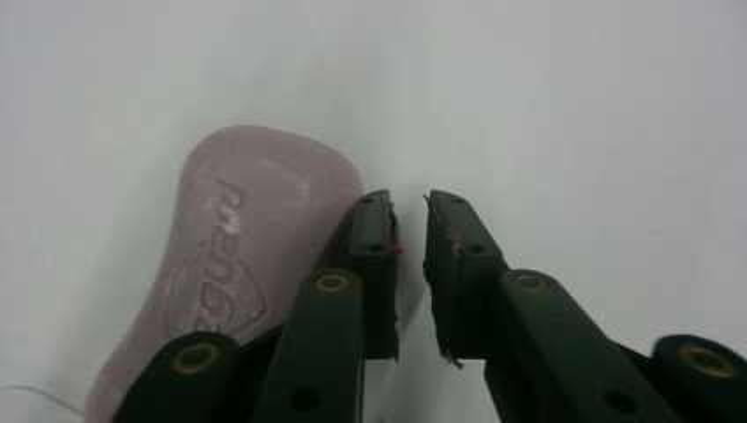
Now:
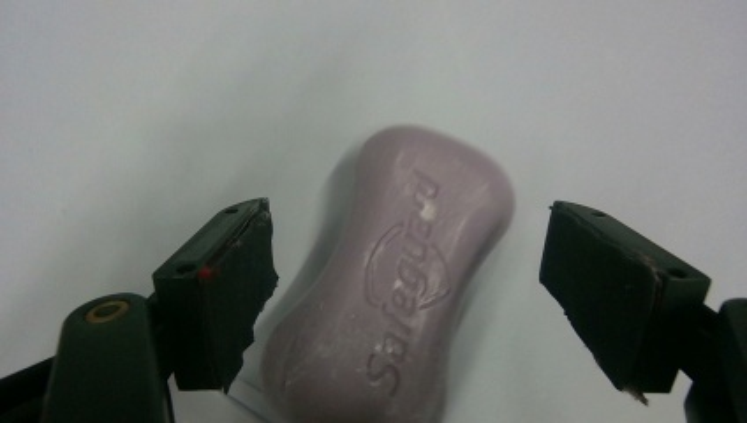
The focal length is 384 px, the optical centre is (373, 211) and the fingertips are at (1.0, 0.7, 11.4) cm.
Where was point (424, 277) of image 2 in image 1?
[230, 299]
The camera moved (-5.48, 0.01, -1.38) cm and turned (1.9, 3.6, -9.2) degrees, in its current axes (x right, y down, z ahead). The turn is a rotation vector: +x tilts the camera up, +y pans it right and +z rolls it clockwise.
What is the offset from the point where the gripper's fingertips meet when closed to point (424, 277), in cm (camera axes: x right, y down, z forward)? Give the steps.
Same point in image 1: (230, 299)
Lens distortion: small
With the camera's turn undone = (230, 299) rotated by (-1.9, -3.6, 9.2) degrees = (187, 288)
Disparity in x = 187 - 424 = -237 px
Pixels from centre = 187 - 373 = -186 px
Depth = (focal length · move right - pixels from centre · move ahead) / disparity = (384 · (-5.48) - (-186) · (-1.38)) / (-237) = (-2104.32 - 256.68) / (-237) = -2361 / (-237) = 10.0 cm
Right of the camera = (x - centre x) · depth / focal length = (424 - 373) · 10.0 / 384 = 1.3 cm
Down from the camera = (y - centre y) · depth / focal length = (277 - 211) · 10.0 / 384 = 1.7 cm
Offset = (right, down, depth) - fingertips = (1.3, 1.7, 10.0) - (1.0, 0.7, 11.4) = (0.3, 1.0, -1.4) cm
Between the fingers? yes
